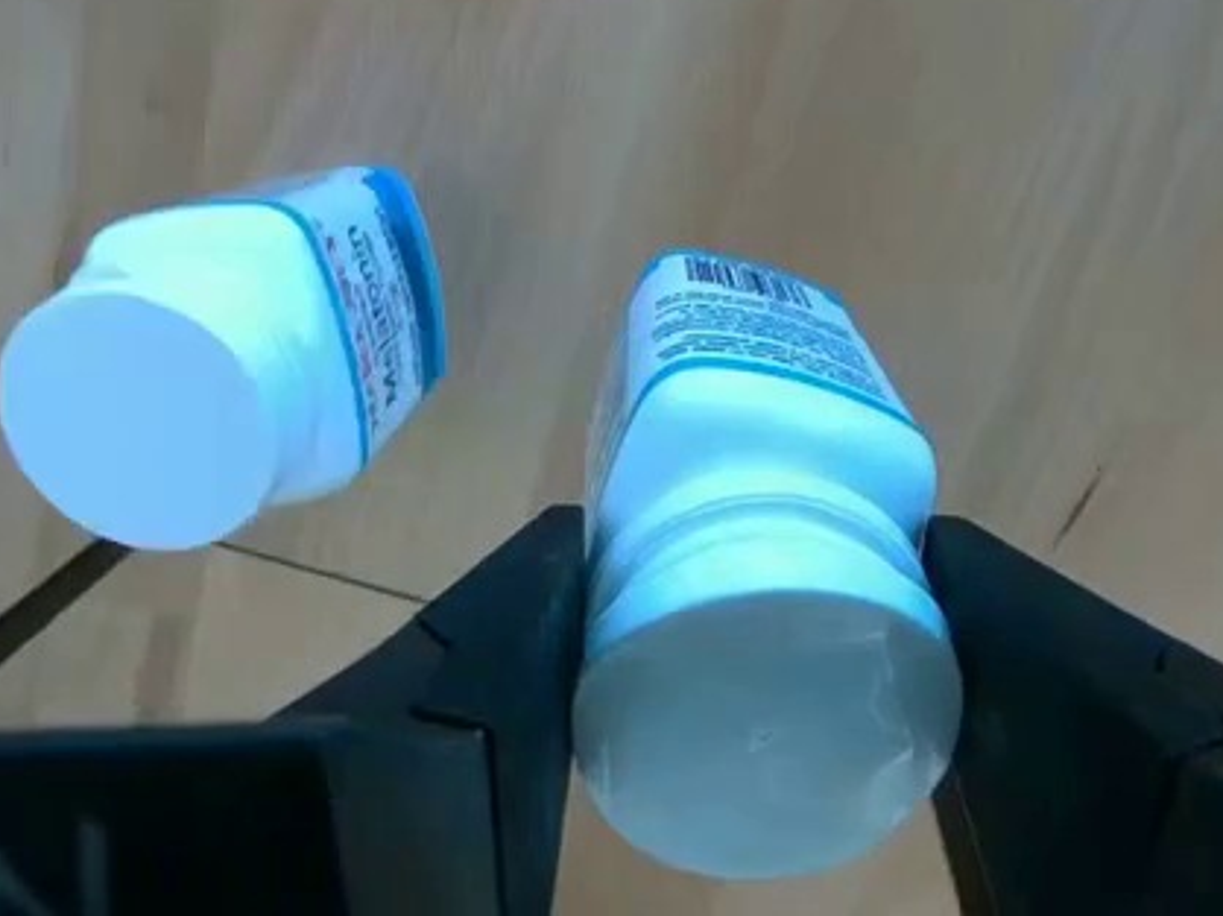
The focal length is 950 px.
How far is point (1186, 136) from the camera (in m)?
0.234
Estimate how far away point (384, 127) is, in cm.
19.7
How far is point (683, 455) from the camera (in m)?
0.100
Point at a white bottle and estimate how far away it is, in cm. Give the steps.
Location: (768, 695)
Endpoints: (592, 557), (922, 577)
Apparent size = sqrt((922 - 592)^2 + (577 - 557)^2) = 331 px
True size ≈ 3.2 cm
Depth = focal length * true size / apparent size = 950 * 3.2 / 331 = 9.2 cm
